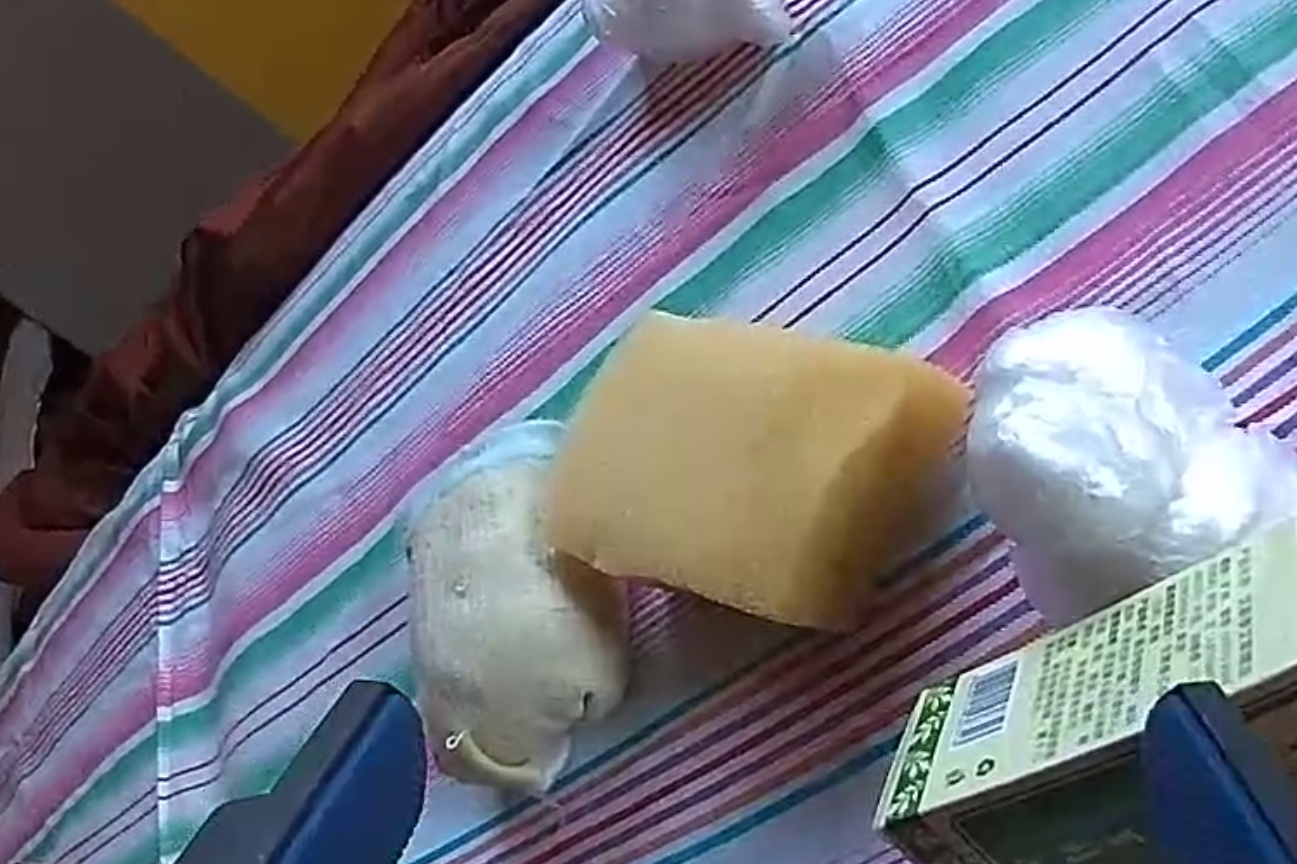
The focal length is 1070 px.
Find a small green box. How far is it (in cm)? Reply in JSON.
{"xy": [1010, 800], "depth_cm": 13.4}
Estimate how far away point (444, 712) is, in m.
0.21
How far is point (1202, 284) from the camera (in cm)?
19.1
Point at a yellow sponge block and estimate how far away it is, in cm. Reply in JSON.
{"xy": [731, 464], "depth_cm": 19.8}
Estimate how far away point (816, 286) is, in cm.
24.8
